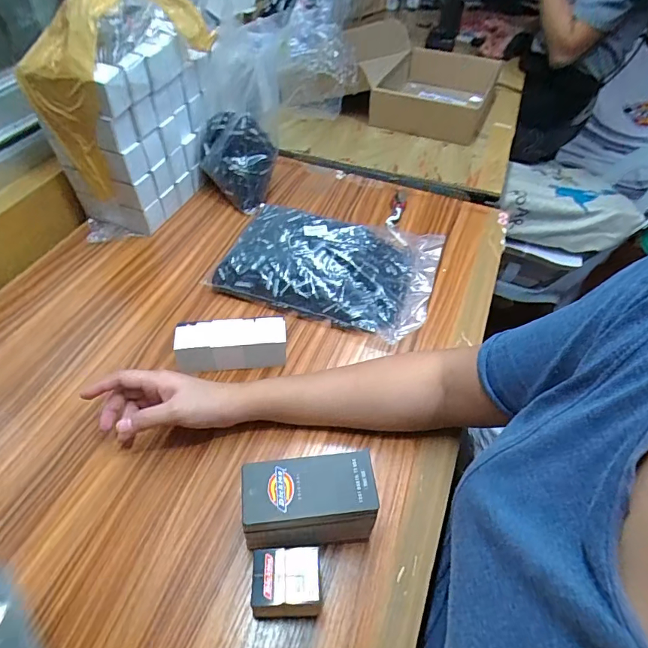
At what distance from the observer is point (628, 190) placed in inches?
55.97

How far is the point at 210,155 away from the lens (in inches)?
26.89

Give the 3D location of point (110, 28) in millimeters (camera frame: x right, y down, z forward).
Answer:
(-243, -336, 495)

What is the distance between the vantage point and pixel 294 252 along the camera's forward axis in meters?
0.571

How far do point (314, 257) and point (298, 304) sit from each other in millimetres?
67

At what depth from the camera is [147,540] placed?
1.275 feet

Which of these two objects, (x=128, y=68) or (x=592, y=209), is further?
(x=592, y=209)

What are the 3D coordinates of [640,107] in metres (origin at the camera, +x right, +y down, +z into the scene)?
(1.114, -0.760, 1.533)

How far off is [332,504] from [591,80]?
1222 millimetres

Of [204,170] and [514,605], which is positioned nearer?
[514,605]

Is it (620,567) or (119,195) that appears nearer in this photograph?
(620,567)

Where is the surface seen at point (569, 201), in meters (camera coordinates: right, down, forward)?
(0.581, -0.289, 1.032)

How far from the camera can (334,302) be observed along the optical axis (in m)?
0.553

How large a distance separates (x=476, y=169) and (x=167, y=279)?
0.575 metres

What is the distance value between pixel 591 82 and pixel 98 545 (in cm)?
135.4

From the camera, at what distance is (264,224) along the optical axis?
607 mm

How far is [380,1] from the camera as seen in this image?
1.508m

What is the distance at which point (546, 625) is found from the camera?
18.8cm

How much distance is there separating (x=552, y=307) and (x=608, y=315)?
3.811ft

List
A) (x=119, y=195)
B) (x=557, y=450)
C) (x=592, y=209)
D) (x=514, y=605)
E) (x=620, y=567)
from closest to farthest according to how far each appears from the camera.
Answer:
(x=620, y=567), (x=514, y=605), (x=557, y=450), (x=119, y=195), (x=592, y=209)

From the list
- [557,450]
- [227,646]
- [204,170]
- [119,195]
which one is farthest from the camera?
[204,170]

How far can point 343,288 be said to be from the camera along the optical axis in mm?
551

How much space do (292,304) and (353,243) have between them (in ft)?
0.383
